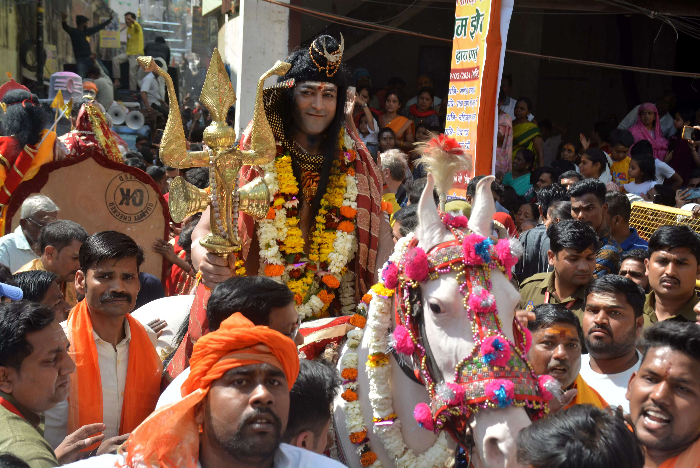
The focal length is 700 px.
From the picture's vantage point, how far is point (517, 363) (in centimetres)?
260

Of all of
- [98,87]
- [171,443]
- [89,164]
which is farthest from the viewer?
[98,87]

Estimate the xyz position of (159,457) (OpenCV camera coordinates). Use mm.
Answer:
(-630, 739, 2307)

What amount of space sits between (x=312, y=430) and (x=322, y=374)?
233 millimetres

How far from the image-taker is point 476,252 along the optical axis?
274cm

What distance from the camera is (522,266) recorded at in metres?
6.32

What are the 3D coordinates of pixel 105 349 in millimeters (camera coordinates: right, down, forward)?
(-1230, 580, 3514)

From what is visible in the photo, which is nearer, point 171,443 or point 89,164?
point 171,443

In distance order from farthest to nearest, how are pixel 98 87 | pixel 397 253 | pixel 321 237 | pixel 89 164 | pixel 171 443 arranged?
pixel 98 87
pixel 89 164
pixel 321 237
pixel 397 253
pixel 171 443

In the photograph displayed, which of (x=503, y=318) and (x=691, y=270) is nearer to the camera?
(x=503, y=318)

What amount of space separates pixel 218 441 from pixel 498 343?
1052mm

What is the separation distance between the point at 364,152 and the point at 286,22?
24.8 ft

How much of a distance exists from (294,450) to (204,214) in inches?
64.4

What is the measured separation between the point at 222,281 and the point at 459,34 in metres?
4.99

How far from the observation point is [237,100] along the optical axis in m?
11.3

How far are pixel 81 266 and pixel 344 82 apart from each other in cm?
176

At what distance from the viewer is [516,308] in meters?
2.97

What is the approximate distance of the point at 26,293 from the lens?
3949 millimetres

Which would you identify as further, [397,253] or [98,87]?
[98,87]

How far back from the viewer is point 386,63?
48.3ft

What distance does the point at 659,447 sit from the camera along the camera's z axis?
2617 mm

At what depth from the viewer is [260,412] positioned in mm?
2303

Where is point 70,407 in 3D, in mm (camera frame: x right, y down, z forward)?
(-1317, 817, 3279)
